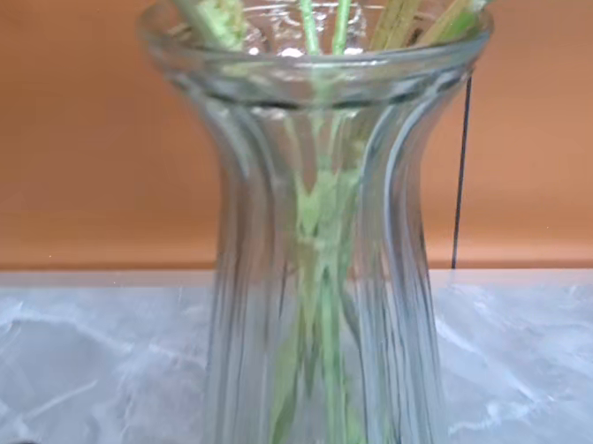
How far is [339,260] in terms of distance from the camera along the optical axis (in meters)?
0.178

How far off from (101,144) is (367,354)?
0.976 ft

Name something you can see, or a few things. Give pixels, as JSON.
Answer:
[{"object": "clear ribbed glass vase", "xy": [326, 350]}]

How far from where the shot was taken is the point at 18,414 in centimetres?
34.3

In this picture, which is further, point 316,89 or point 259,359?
point 259,359

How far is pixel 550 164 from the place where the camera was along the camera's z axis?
0.419 m

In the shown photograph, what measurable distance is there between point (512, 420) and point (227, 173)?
0.230 m

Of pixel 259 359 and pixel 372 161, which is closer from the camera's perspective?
pixel 372 161

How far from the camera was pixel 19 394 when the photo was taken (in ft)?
1.166

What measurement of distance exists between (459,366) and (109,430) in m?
0.193

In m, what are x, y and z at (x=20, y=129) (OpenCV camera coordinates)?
(-0.191, -0.063, 0.426)

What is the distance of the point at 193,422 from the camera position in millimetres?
332

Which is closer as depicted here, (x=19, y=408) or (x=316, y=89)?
(x=316, y=89)

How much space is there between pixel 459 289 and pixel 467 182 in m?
0.074

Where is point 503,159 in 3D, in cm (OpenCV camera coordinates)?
(15.1, -4.4, 41.9)

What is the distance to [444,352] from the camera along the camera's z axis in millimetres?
362

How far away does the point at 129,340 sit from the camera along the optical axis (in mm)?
386

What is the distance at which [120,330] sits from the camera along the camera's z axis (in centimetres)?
39.3
